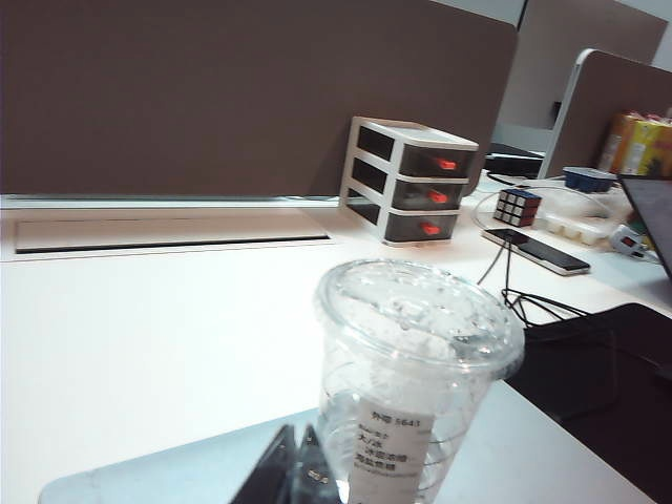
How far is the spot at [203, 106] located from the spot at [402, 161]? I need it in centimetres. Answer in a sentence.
The direct distance between the spot at [203, 106] and the spot at [402, 161] works out to 28.0cm.
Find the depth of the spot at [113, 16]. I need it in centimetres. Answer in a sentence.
From the viewpoint of this photo, the spot at [113, 16] is 55.2cm away.
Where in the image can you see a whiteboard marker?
I can't spot any whiteboard marker.
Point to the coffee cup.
[415, 368]
